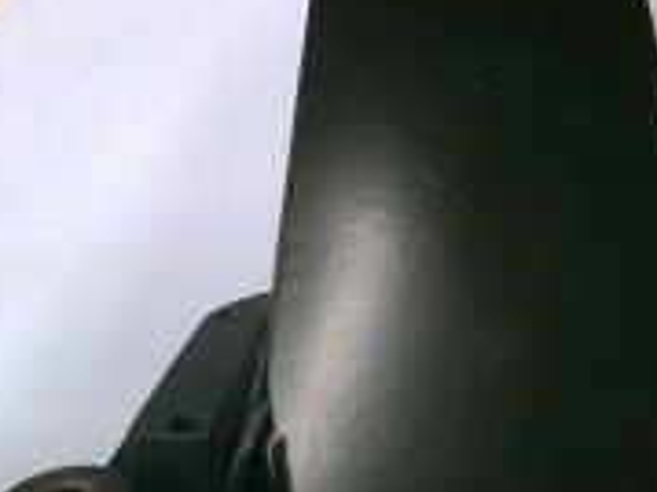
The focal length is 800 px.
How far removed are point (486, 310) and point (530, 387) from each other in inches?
0.41

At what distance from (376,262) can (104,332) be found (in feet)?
0.849

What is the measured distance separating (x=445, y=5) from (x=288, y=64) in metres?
0.306

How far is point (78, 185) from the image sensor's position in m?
0.388

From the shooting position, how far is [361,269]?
0.304 ft

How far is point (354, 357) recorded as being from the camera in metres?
0.086

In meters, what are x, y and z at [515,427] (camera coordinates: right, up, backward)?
(0.019, -0.019, -0.079)

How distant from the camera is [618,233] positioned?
9.2 centimetres

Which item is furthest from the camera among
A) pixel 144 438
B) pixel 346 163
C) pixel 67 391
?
pixel 67 391

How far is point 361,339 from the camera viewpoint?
0.087 meters

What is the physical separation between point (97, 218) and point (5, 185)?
0.055 m

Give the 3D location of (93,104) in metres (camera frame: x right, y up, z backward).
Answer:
(-0.119, 0.071, -0.425)

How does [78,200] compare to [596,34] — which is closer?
[596,34]

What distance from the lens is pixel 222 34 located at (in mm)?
451

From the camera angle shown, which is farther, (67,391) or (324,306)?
(67,391)

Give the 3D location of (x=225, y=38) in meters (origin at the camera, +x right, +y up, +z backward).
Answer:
(-0.054, 0.112, -0.449)

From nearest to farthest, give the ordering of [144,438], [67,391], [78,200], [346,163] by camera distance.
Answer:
[144,438]
[346,163]
[67,391]
[78,200]

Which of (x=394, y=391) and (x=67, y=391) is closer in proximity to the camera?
(x=394, y=391)

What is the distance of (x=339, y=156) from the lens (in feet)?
0.344

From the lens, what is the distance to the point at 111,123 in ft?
1.361

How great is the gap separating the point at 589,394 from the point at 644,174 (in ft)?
0.104

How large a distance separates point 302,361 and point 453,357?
1.6 cm

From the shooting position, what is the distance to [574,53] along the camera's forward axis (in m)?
0.118
